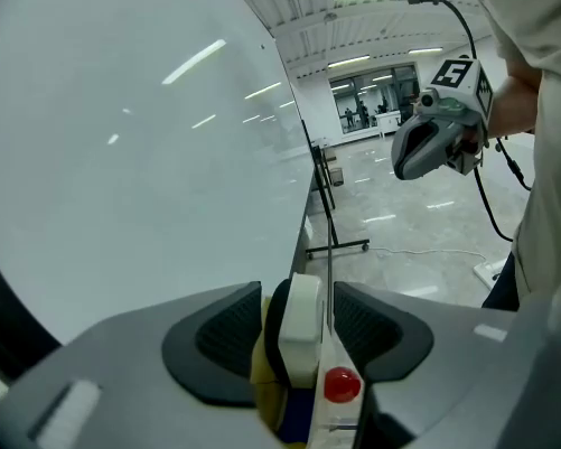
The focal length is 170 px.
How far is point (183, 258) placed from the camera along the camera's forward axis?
0.462ft

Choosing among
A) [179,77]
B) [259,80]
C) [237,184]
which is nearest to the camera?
[179,77]

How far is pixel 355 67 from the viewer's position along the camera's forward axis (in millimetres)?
2961

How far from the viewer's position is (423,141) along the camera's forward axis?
0.151 meters

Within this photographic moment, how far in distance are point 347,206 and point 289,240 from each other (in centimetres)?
187.5

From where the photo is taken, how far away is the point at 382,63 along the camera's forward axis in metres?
2.706

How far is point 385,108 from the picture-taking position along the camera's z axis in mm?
3398

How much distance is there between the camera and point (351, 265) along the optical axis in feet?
4.351

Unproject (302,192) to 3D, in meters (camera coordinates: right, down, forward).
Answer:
(0.079, -0.115, 0.589)

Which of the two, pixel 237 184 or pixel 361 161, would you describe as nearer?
pixel 237 184

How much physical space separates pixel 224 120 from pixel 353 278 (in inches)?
52.03

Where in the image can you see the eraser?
(299, 327)

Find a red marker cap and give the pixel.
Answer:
(342,383)

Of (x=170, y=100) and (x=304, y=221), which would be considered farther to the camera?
(x=304, y=221)

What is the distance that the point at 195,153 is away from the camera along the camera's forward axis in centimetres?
16.7

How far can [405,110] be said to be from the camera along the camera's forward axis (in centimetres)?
325.7

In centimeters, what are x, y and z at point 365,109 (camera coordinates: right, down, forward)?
(226.9, -306.6, 355.8)

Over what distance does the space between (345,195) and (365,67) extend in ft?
12.513

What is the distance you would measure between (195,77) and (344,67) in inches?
197.96
